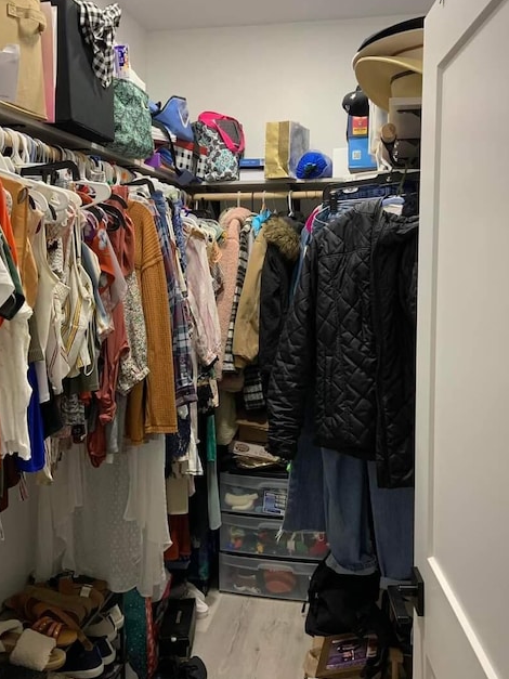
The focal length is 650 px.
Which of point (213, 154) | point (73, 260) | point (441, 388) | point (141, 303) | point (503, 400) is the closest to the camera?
point (503, 400)

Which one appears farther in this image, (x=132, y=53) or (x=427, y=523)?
(x=132, y=53)

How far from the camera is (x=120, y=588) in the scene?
2.25 meters

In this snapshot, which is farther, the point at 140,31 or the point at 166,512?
the point at 140,31

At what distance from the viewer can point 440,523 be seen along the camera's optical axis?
1180 mm

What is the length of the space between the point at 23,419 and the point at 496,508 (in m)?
0.91

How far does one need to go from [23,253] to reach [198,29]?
2.54 meters

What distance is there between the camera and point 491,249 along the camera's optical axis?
34.9 inches

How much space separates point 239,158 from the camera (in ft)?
10.6

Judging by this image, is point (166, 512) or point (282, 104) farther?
point (282, 104)

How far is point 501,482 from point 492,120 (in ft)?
1.59

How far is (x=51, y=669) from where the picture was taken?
190cm

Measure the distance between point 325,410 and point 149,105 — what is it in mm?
1593

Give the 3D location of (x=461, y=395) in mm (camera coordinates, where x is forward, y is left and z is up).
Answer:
(1036, -330, -89)

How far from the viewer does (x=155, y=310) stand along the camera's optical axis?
1.98 metres

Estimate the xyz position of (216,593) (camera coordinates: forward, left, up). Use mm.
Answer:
(3229, 190, -1250)

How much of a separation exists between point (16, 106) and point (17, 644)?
1.49m

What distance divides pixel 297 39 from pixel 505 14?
277 centimetres

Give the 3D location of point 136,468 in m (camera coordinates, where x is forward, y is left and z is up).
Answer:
(2.18, 0.39, -0.43)

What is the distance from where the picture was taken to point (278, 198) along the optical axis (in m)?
3.35

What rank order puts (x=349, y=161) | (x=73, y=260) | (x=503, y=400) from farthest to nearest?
(x=349, y=161)
(x=73, y=260)
(x=503, y=400)

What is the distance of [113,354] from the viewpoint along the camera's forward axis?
5.79ft

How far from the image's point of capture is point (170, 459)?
2288mm
